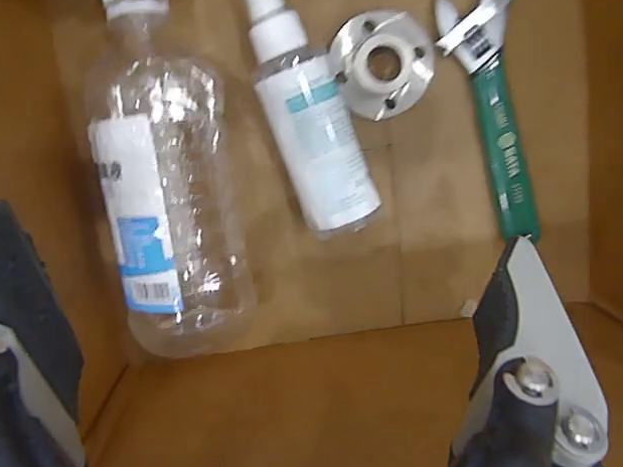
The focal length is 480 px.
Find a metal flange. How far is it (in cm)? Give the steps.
Location: (381, 63)
Edges: (368, 11), (403, 112)
Size in the image = sqrt((403 - 368)^2 + (112 - 11)^2) = 107 px
Actual size ≈ 5.6 cm
Depth = focal length * actual size / size in the image = 480 * 5.6 / 107 = 25.1 cm
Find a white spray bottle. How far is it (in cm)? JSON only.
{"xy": [308, 113], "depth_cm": 23.5}
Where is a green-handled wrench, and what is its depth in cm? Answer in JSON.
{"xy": [496, 125], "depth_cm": 26.0}
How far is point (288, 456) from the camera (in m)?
0.210
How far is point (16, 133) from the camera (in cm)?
21.3
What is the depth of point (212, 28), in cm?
26.0
